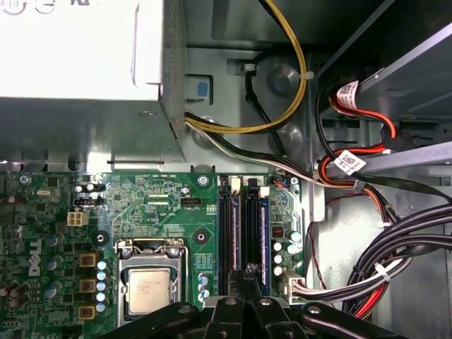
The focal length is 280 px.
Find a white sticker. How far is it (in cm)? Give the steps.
Position in the image: (346, 94)
Endpoints: (346, 106), (347, 84)
Size in the image = √((347 − 346)² + (106 − 84)²) = 22 px
Real size ≈ 1.4 cm
Distance from the camera = focal length × real size ÷ size in the image = 280 × 1.4 ÷ 22 = 17.8 cm
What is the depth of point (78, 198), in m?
0.208
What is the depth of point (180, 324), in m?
0.097
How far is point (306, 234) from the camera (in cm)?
23.3
